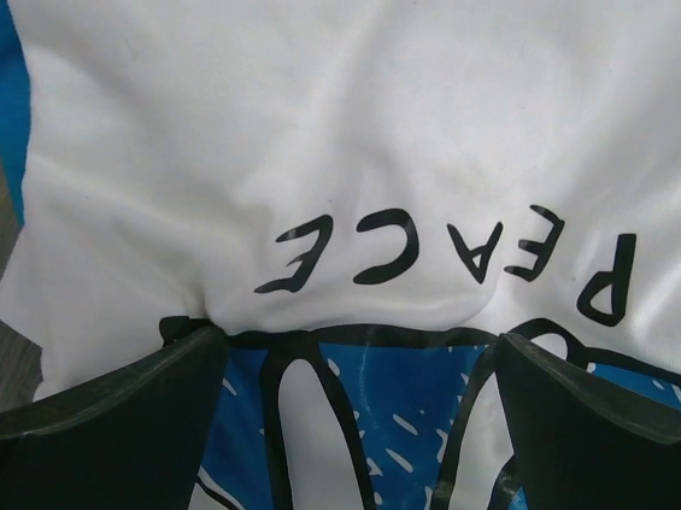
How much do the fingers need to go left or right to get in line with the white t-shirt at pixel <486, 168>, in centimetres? Approximately 3.9 cm to the right.
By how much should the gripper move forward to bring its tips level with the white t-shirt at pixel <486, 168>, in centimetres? About 3.7 cm along the axis.
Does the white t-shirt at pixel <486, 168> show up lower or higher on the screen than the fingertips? In the picture, the white t-shirt at pixel <486, 168> appears higher than the fingertips.
